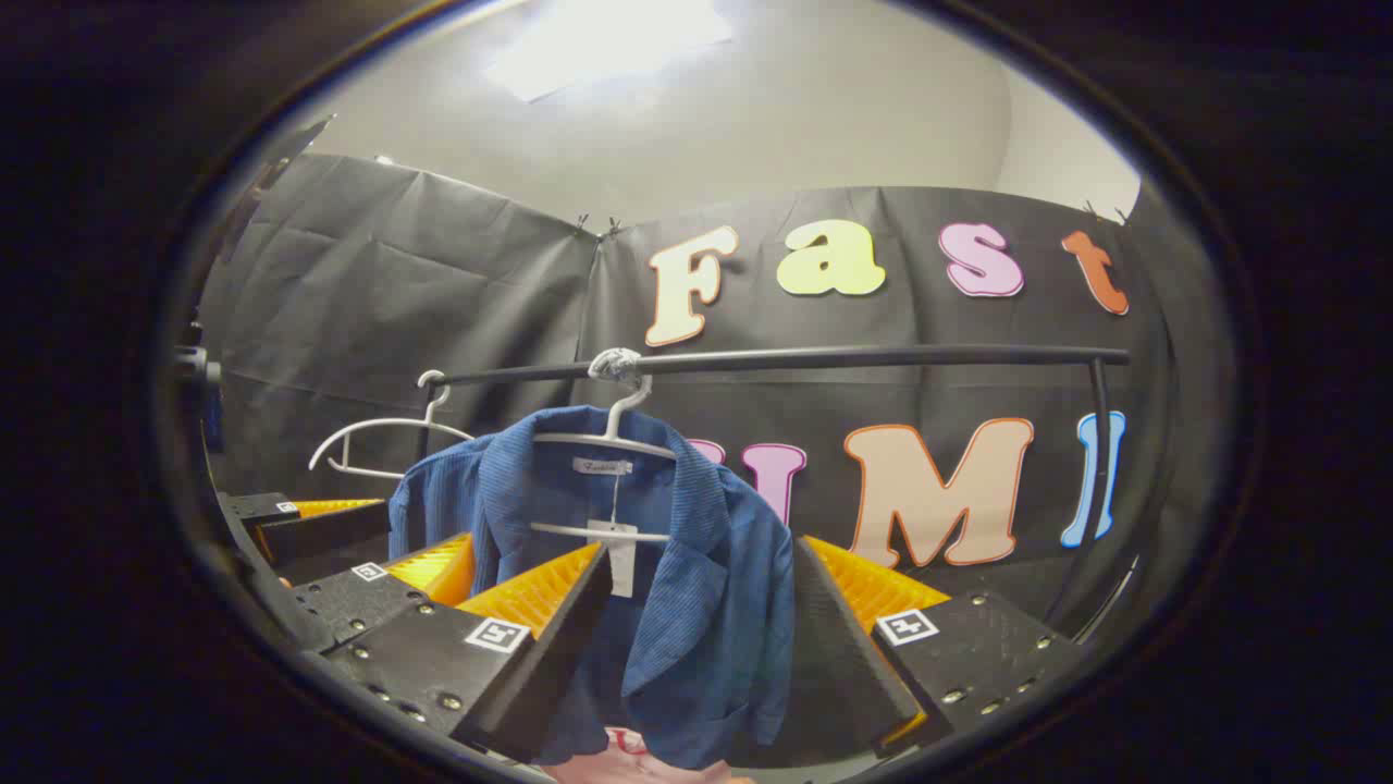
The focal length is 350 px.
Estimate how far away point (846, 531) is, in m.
0.513
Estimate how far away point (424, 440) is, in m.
0.393
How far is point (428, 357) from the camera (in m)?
0.592
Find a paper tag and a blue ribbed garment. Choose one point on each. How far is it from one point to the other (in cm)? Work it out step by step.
Paper tag: at (592, 466), depth ≈ 28.6 cm
Blue ribbed garment: at (727, 619), depth ≈ 27.1 cm
Difference in the image plane ≈ 20.9 cm
Depth difference = 28.6 - 27.1 = 1.5 cm
Distance = sqrt(difference in the image plane^2 + depth difference^2) = sqrt(20.9^2 + 1.5^2) = 21.0 cm
